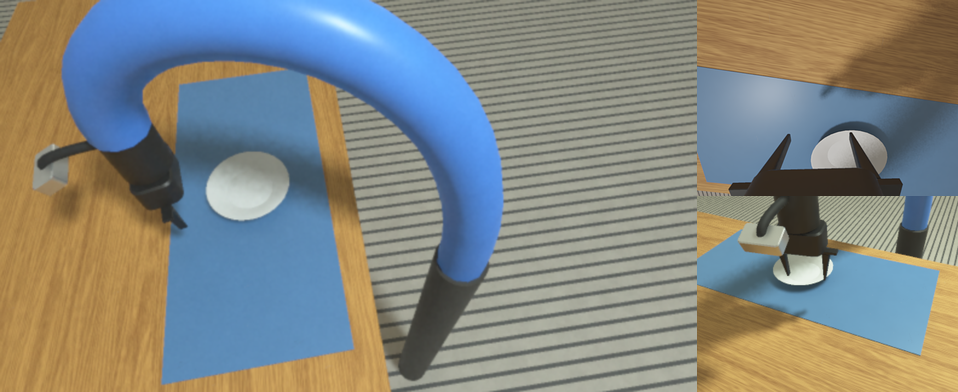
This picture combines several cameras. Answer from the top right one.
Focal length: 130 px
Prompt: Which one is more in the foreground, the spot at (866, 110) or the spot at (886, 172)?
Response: spot at (866, 110)

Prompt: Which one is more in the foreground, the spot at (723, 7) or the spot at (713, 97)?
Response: spot at (723, 7)

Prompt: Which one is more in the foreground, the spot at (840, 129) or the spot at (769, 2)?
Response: spot at (769, 2)

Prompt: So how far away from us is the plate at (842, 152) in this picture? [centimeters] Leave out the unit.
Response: 27.4

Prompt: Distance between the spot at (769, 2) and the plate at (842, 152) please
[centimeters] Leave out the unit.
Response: 28.6

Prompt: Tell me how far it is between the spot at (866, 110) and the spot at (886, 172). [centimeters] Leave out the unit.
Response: 17.8

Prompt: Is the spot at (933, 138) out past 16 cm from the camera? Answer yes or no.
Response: yes

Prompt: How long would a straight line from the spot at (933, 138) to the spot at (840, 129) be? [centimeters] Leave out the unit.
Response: 19.1

